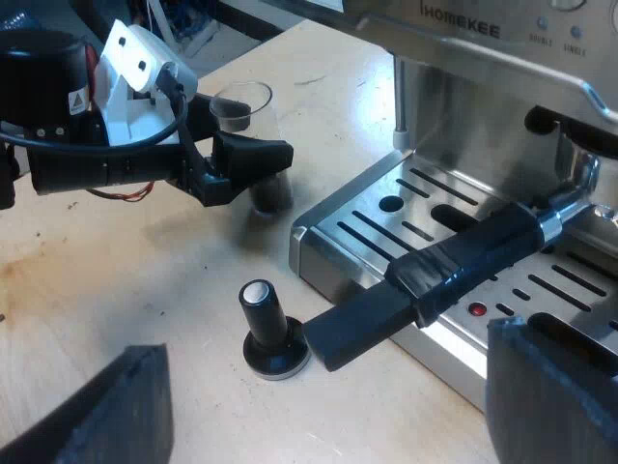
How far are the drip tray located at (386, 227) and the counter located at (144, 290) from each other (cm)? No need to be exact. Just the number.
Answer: 22
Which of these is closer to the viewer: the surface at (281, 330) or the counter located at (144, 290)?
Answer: surface at (281, 330)
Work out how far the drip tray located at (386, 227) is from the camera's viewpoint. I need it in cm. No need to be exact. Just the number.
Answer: 43
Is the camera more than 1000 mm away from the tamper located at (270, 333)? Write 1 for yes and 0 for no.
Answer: 0
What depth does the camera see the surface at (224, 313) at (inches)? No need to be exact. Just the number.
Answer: 19
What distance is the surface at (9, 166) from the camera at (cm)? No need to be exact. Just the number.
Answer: 37
